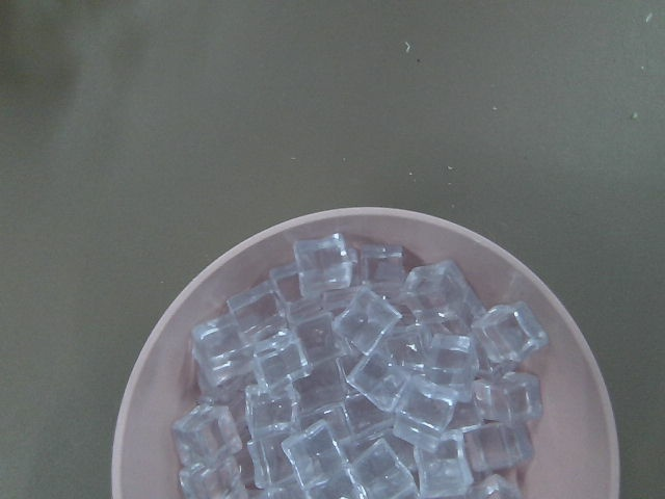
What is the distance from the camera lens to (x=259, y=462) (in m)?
0.222

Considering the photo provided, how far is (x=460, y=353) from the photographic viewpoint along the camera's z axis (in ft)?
0.752

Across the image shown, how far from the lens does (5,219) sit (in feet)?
0.967

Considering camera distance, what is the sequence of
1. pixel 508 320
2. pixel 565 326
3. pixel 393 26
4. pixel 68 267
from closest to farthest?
pixel 565 326, pixel 508 320, pixel 68 267, pixel 393 26

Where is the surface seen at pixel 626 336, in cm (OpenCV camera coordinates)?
(17.9, 5.1, 29.5)

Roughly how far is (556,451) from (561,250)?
0.129m

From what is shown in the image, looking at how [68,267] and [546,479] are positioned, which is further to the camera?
[68,267]

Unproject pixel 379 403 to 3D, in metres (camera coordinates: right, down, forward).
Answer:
(0.022, 0.071, 0.226)

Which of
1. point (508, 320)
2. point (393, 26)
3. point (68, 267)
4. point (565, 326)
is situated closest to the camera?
point (565, 326)

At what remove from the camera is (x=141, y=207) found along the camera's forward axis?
0.298m

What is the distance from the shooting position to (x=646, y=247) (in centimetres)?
30.2

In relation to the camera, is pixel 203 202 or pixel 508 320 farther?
pixel 203 202

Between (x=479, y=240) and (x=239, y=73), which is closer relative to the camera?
(x=479, y=240)

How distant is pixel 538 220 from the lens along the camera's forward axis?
30.3 centimetres

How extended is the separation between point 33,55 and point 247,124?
0.145 m

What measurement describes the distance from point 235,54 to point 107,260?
15.3cm

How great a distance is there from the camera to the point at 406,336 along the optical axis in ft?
0.746

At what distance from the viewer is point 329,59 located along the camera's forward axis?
0.313 m

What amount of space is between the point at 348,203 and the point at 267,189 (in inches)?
2.02

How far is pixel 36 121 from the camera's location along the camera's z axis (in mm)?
303

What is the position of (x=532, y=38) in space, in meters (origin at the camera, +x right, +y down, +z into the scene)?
(0.131, -0.140, 0.318)

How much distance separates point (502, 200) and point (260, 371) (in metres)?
0.184

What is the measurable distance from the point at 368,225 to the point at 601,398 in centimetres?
11.8
